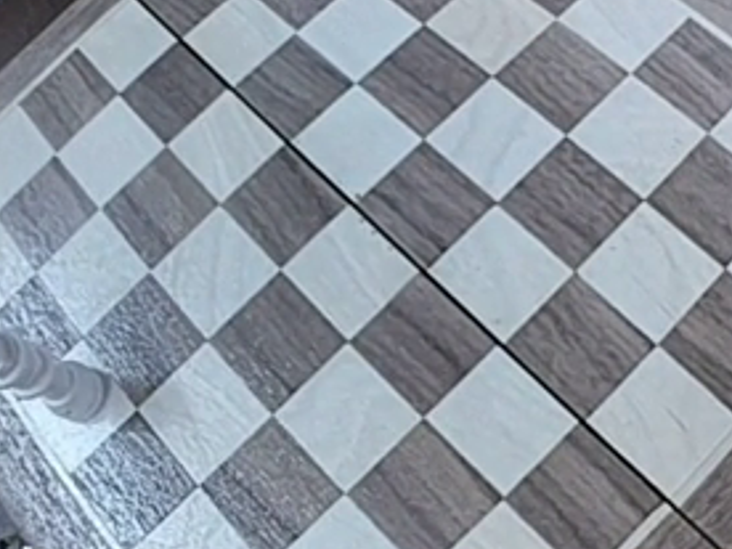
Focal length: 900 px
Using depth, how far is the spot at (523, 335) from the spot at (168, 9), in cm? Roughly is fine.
17
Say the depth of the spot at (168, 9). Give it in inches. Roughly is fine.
12
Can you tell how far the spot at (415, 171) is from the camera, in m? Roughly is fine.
0.26
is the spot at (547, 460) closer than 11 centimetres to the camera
Nope
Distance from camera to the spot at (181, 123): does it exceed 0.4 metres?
Nope
